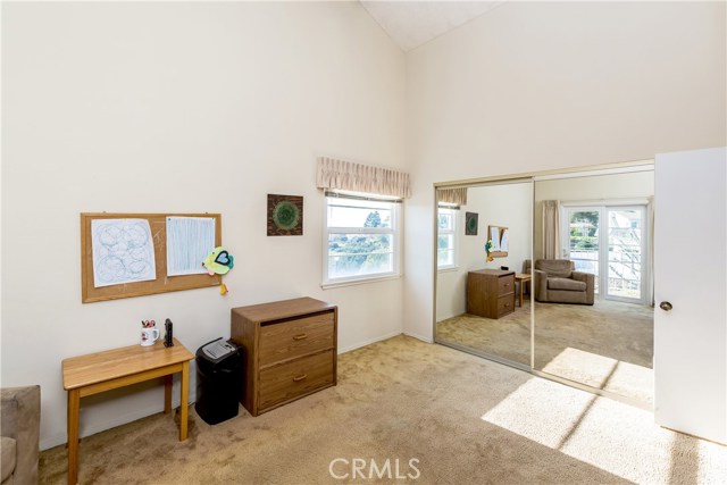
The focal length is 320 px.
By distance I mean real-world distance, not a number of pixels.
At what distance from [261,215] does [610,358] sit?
11.9 ft

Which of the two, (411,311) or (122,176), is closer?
(122,176)

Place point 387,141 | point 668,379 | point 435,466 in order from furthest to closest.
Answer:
point 387,141
point 668,379
point 435,466

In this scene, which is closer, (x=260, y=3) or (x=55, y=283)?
(x=55, y=283)

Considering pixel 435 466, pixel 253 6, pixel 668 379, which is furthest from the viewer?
pixel 253 6

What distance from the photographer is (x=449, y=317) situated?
159 inches

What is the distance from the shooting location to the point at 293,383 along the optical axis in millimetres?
2604

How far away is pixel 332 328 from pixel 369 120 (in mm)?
2446

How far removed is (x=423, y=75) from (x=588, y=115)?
2.02 meters

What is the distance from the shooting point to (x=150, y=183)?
233cm

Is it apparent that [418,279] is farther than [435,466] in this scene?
Yes

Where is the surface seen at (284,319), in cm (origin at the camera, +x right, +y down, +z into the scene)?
(-63, 62, 254)

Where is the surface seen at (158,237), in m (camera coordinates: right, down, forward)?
(-1.53, -0.03, 2.36)

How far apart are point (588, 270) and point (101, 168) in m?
4.32

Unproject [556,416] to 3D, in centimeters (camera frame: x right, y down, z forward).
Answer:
(146, 132, 241)

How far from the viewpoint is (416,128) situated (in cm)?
409

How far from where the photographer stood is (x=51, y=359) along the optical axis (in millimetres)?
2014

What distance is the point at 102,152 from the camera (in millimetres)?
2148

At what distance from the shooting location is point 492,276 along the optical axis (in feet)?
12.1

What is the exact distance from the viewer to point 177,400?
2.54 meters

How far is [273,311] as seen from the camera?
8.66 feet

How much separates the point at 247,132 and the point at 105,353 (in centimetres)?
198

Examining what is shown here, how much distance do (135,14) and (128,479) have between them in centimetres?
301
